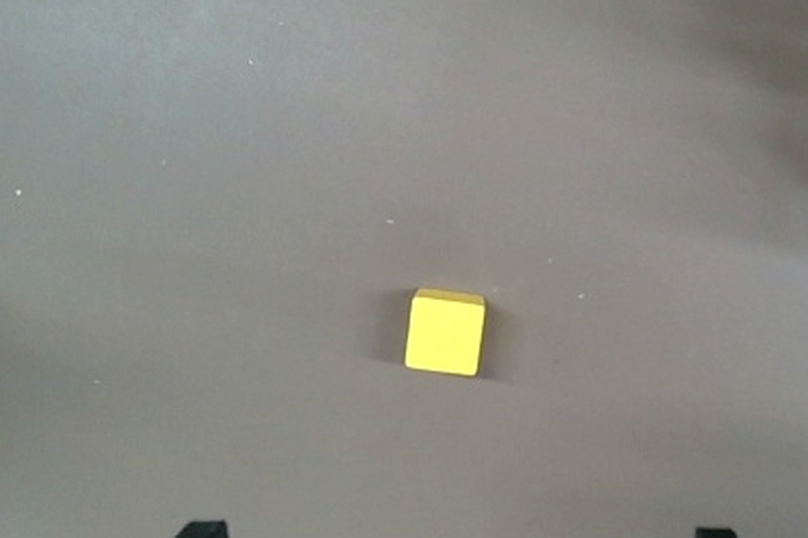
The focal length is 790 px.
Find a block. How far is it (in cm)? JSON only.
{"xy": [445, 335], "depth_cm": 54.1}
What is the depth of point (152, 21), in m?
0.555
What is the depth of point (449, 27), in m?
0.566
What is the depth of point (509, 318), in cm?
59.1
